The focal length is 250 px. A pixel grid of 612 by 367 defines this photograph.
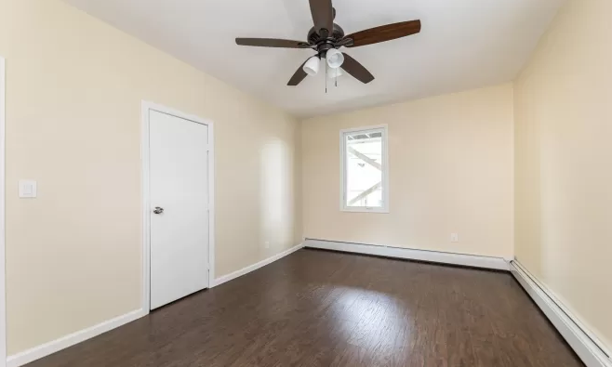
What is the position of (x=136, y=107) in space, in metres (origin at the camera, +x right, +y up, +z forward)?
(-1.57, 0.70, 2.45)

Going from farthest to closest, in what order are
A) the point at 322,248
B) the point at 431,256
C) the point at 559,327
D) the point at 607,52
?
the point at 322,248
the point at 431,256
the point at 559,327
the point at 607,52

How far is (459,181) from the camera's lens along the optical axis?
374 cm

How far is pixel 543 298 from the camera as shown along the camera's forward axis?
2189 millimetres

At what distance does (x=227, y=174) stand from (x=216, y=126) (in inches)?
24.4

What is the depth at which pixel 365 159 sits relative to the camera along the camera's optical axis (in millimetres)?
4617

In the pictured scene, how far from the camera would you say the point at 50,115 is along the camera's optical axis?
1.95m

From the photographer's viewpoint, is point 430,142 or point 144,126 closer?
point 144,126

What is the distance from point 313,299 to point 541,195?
2.52 m

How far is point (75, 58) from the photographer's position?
2.10 meters

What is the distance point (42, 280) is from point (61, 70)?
60.9 inches

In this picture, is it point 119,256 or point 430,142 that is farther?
point 430,142

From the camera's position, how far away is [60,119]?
2.00 m

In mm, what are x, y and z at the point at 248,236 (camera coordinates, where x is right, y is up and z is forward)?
(-829, -791, 3738)

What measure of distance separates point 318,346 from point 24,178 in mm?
2365

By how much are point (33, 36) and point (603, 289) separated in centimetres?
412

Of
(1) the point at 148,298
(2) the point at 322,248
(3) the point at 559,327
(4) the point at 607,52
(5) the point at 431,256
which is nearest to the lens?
(4) the point at 607,52

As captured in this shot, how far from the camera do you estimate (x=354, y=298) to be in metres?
2.67

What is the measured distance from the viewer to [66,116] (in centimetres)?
203

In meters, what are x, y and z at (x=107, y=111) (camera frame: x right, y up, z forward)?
(-1.68, 0.61, 2.26)

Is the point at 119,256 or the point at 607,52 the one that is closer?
the point at 607,52

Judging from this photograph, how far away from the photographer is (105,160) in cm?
223

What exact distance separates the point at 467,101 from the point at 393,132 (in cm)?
112
